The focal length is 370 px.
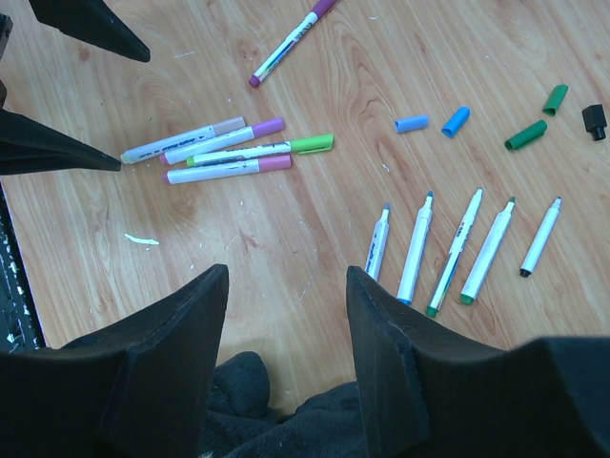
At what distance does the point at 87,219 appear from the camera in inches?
13.80

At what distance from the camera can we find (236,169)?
1.144ft

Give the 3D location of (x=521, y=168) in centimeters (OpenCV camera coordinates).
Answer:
(21.4, -5.7, 35.9)

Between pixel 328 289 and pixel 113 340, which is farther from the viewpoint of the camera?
pixel 328 289

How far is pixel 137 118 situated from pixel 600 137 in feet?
1.494

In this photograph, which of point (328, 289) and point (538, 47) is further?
point (538, 47)

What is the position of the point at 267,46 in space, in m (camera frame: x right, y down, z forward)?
(-0.036, -0.187, 0.383)

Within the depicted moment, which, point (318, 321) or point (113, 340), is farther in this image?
point (318, 321)

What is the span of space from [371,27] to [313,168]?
6.59 inches

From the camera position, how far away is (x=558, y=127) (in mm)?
366

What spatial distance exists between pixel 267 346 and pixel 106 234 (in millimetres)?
184

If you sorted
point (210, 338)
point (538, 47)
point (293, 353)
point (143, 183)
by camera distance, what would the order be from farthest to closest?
point (538, 47) → point (143, 183) → point (293, 353) → point (210, 338)

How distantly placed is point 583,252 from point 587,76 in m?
0.182

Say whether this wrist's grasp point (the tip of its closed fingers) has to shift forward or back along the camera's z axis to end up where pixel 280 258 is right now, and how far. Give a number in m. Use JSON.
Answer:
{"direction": "forward", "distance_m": 0.195}

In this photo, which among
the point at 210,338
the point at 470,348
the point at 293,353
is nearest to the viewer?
the point at 470,348

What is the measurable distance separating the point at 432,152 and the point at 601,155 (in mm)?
167

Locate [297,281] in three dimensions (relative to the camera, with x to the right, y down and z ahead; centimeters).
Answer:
(-0.4, 5.0, 34.0)

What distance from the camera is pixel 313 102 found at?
1.219ft

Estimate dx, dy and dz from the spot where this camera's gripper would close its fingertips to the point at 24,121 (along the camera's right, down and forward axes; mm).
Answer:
(-151, -79, 58)

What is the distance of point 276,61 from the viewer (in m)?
0.372

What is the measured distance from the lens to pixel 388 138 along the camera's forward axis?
0.364 meters

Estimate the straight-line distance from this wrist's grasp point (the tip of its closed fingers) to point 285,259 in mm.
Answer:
195

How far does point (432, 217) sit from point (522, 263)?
3.62 inches

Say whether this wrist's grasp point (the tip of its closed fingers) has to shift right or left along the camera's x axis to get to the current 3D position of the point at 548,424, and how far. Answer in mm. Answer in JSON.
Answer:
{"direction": "right", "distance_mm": 29}

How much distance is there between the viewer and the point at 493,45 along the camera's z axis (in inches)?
15.05

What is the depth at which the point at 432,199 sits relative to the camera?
1.146 feet

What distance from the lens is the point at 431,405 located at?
5.6cm
